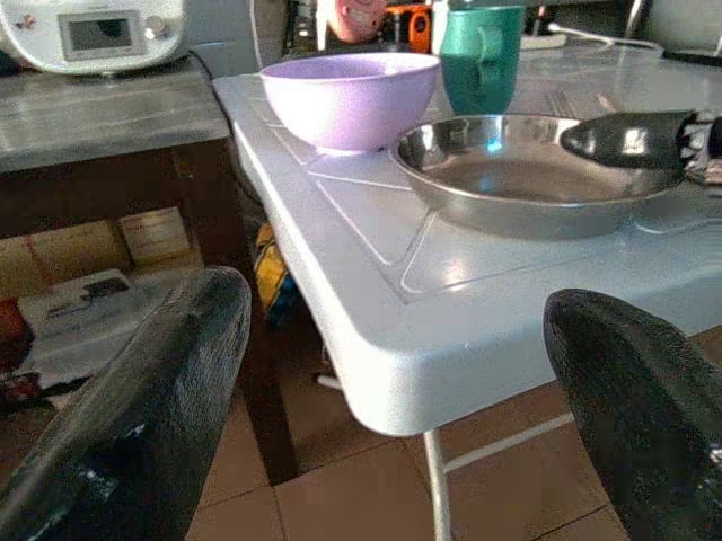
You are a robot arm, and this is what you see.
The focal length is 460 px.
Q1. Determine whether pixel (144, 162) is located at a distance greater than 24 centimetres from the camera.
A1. yes

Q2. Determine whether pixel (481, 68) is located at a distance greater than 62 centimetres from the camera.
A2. no

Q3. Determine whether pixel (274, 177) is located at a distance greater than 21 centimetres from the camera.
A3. yes

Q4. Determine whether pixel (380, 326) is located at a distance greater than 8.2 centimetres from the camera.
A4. yes

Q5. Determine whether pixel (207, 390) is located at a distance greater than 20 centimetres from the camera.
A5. no

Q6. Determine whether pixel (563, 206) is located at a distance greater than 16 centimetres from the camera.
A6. yes

